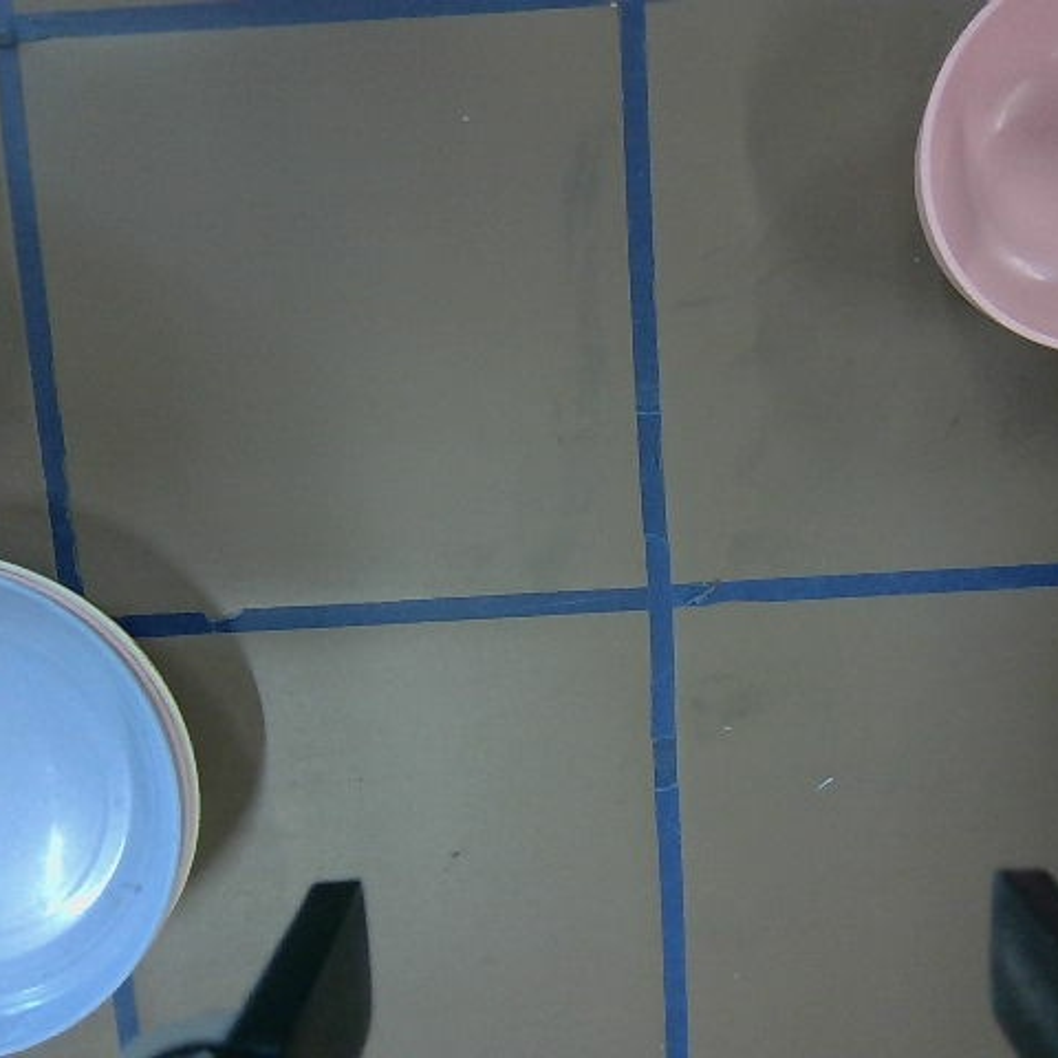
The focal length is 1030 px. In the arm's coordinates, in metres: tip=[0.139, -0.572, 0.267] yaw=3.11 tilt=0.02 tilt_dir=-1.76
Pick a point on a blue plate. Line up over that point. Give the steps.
Blue plate: pixel (36, 827)
Spot straight below the gripper: (626, 607)
Offset right in the image ≈ -0.255 m
Offset up in the image ≈ -0.090 m
Image right, in the arm's axes = (cos(yaw), sin(yaw)) = (cos(3.11), sin(3.11)) = (-1.000, 0.032)
Image up, in the arm's axes = (-sin(yaw), cos(yaw)) = (-0.032, -1.000)
Move = offset right × image right + offset up × image up = -0.255 × (-1.000, 0.032) + (-0.090) × (-0.032, -1.000) = (0.258, 0.082) m
New position = tip + move = (0.139, -0.572) + (0.258, 0.082) = (0.397, -0.490) m
Distance to move = √(0.258² + 0.082²) = 0.271 m
Already lined up (within 0.02 m)? 0.271 ≥ 0.02, so no
